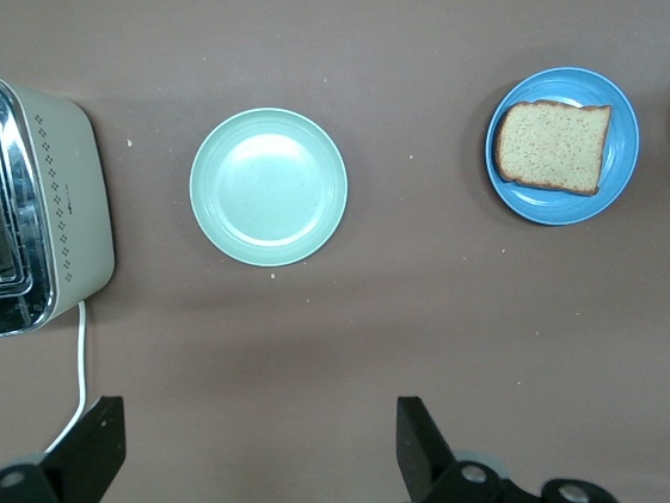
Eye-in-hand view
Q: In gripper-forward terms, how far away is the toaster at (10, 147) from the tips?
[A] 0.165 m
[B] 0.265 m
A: [B]
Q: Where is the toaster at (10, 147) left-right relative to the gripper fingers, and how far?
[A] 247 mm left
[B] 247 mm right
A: [A]
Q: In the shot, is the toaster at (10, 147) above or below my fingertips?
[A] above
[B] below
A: [A]
